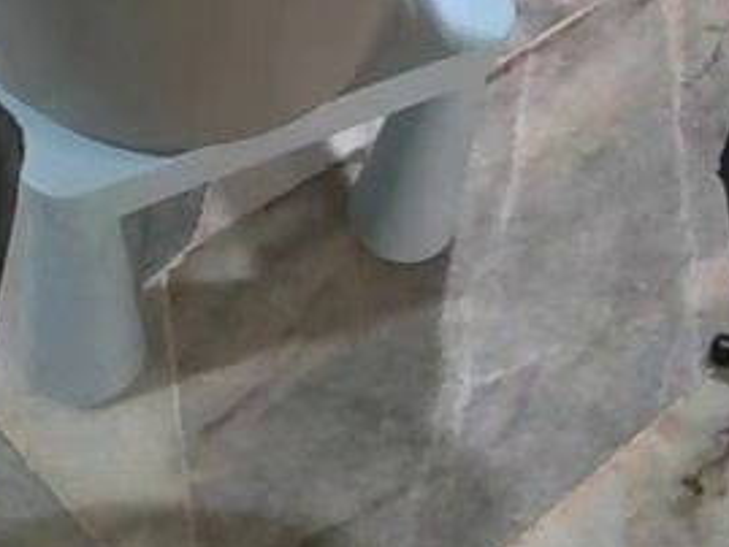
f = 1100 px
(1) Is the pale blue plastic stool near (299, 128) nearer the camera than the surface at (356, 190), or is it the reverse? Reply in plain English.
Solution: The pale blue plastic stool near (299, 128), by the look of it.
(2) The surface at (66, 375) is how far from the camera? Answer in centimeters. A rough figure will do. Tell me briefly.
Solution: About 78 cm.
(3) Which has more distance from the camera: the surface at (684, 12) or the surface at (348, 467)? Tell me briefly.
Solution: Farther: the surface at (684, 12)
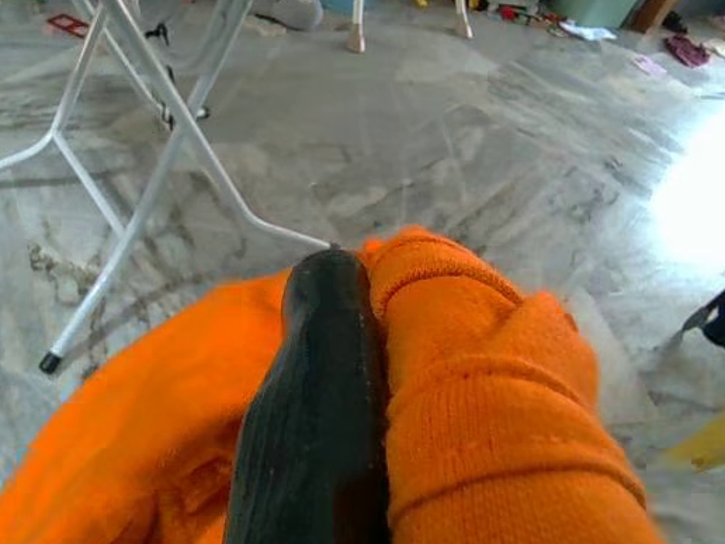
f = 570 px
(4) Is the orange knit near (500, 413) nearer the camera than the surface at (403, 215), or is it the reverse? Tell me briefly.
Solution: The orange knit near (500, 413), by the look of it.
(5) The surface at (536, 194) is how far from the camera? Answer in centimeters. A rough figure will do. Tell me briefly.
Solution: About 156 cm.
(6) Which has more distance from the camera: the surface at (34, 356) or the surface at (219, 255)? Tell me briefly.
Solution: Farther: the surface at (219, 255)
